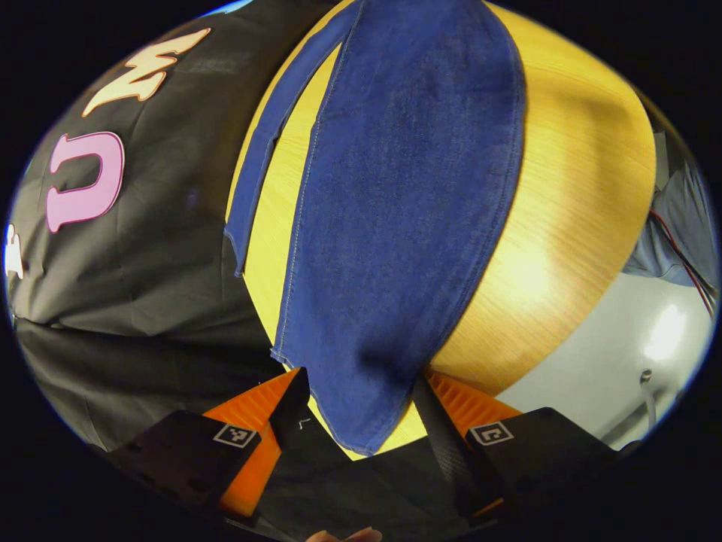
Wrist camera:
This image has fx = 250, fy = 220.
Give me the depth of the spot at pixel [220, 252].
30.4 in
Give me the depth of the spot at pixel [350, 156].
7.1 in
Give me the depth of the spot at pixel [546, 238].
3.3 in
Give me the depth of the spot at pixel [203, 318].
31.4 in
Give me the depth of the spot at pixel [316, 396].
9.5 in
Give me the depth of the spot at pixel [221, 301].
32.9 in
